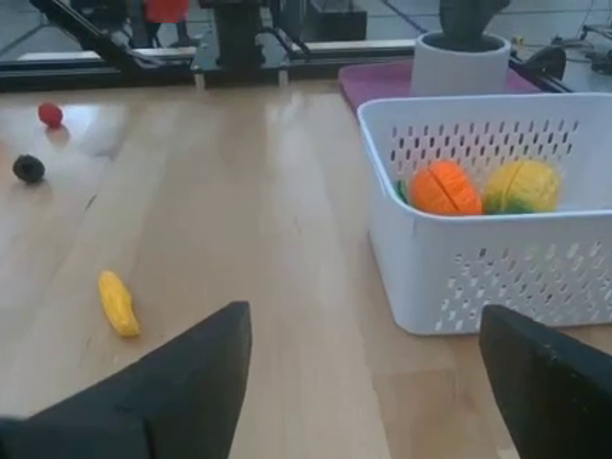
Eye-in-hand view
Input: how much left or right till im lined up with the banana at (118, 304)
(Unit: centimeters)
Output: left by 13.3 cm
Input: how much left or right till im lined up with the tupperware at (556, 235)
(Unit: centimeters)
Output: right by 9.7 cm
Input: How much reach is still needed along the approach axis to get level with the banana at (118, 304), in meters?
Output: 0.148 m
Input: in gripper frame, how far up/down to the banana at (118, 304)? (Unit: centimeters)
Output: down by 6.7 cm
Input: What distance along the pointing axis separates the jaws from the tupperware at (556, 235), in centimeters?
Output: 10.8 cm
